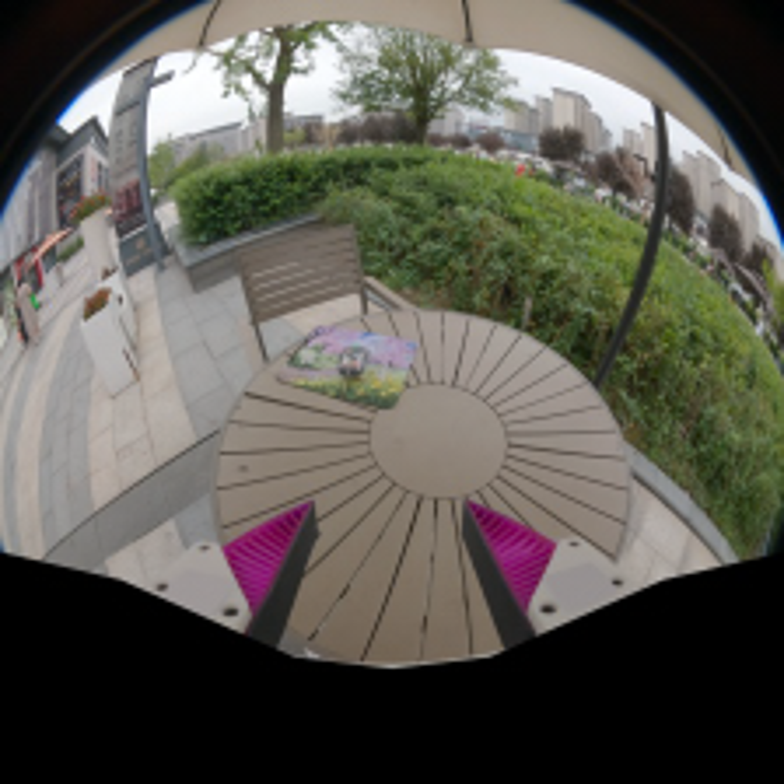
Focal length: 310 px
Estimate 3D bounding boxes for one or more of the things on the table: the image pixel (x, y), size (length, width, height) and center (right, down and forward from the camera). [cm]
- colorful floral placemat: [351, 365]; [26.3, 21.2, 2.9]; [-9.2, -7.8, 66.8] cm

